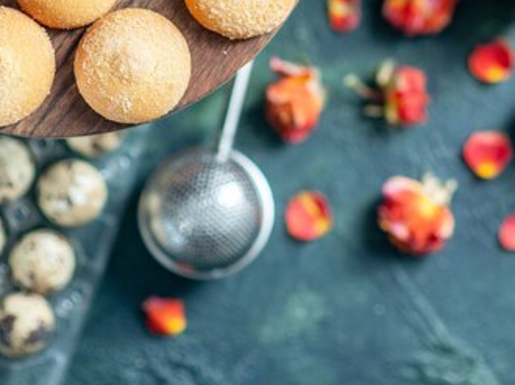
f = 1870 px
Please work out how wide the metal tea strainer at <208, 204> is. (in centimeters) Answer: 6
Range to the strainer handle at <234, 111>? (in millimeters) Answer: 775
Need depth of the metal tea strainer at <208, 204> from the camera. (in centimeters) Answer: 77
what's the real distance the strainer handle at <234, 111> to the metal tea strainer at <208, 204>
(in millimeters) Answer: 40
